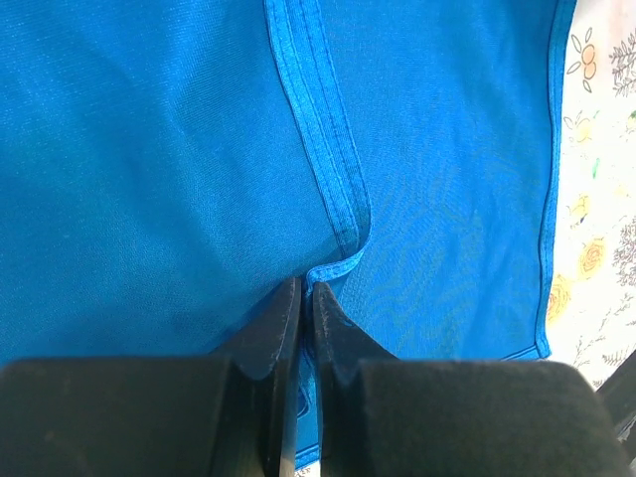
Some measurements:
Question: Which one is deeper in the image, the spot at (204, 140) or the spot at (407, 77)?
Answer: The spot at (407, 77)

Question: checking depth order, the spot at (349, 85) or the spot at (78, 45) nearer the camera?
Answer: The spot at (78, 45)

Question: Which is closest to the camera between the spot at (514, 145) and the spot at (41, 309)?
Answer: The spot at (41, 309)

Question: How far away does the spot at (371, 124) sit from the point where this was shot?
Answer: About 14.9 centimeters

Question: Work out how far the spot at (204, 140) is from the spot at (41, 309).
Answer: About 7.2 centimeters

